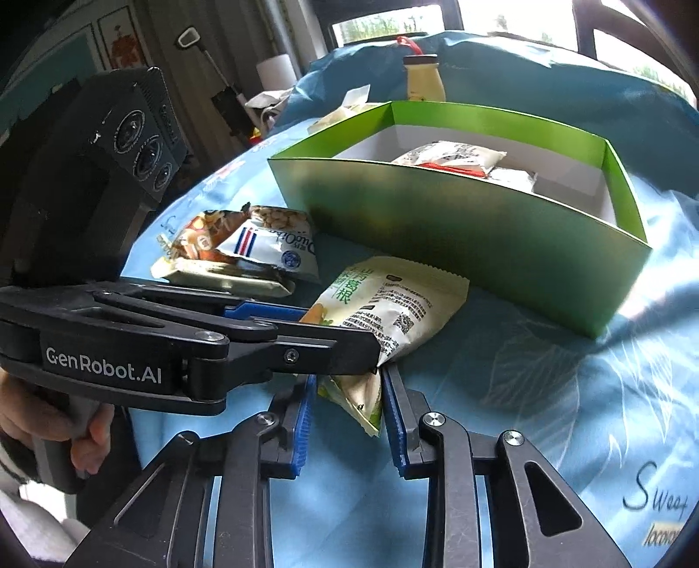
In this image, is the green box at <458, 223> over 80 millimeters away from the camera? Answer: yes
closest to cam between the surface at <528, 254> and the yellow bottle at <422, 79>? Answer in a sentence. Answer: Checking the surface at <528, 254> against the yellow bottle at <422, 79>, the one with less depth is the surface at <528, 254>.
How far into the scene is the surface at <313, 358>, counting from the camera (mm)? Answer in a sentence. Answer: In this image, the depth of the surface at <313, 358> is roughly 86 millimeters.
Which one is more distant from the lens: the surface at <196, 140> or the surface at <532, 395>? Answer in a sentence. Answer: Between the surface at <196, 140> and the surface at <532, 395>, the object deeper in the scene is the surface at <196, 140>.
